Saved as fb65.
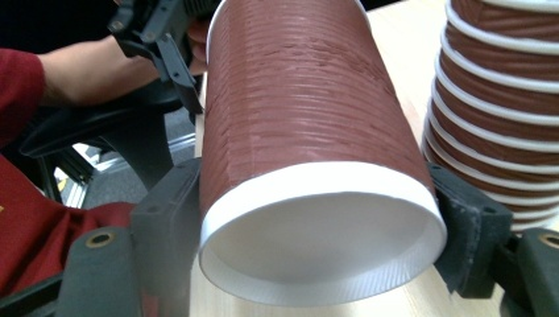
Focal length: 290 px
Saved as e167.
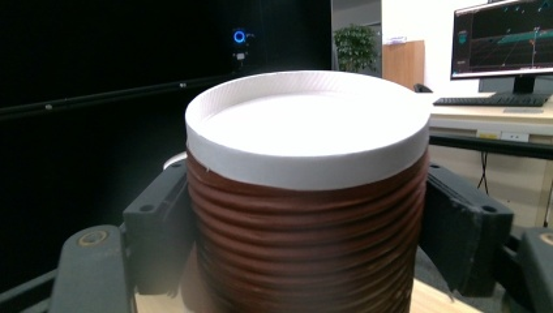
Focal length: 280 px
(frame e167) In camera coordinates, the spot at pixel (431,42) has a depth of 163 inches.
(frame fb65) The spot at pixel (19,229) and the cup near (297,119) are 13 inches apart.
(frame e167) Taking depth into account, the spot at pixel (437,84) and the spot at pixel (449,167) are 134 inches apart.
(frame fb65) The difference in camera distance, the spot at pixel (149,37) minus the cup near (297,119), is 4 inches.
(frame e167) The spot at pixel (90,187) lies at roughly 47 inches from the camera.
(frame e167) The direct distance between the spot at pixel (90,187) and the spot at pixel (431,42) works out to 182 inches.
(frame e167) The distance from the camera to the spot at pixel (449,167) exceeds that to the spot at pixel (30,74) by 15 inches.
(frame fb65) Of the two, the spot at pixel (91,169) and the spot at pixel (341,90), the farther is the spot at pixel (91,169).
